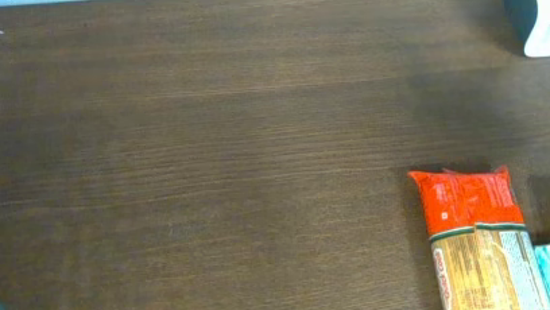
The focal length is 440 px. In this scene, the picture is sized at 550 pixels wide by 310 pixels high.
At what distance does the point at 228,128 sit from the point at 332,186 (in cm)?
11.7

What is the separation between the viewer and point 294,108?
1.468 ft

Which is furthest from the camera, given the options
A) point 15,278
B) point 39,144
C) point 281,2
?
point 281,2

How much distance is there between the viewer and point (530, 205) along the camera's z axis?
0.39m

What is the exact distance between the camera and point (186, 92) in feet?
1.51

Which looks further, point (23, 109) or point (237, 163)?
point (23, 109)

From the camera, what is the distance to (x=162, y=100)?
45.7cm

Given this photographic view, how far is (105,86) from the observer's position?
46.5 centimetres

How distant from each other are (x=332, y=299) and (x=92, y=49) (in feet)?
1.18

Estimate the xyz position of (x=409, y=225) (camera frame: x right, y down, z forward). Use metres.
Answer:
(0.121, 0.064, 0.383)

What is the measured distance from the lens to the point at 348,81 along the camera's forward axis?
46.2cm

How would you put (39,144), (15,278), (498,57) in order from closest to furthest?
(15,278) < (39,144) < (498,57)

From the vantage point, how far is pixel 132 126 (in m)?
0.44

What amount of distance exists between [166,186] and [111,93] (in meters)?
0.12

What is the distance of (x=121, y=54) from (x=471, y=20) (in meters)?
0.39

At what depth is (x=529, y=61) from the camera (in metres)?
0.47

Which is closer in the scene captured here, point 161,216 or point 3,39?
point 161,216

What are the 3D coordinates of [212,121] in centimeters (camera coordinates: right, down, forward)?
(-6.0, -3.2, 44.3)

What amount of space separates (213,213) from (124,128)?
4.99 inches

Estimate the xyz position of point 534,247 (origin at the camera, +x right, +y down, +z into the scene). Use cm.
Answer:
(22.4, 7.9, 35.1)

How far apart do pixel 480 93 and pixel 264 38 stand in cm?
24.1

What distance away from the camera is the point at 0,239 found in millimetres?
390

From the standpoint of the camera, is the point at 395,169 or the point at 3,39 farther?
the point at 3,39
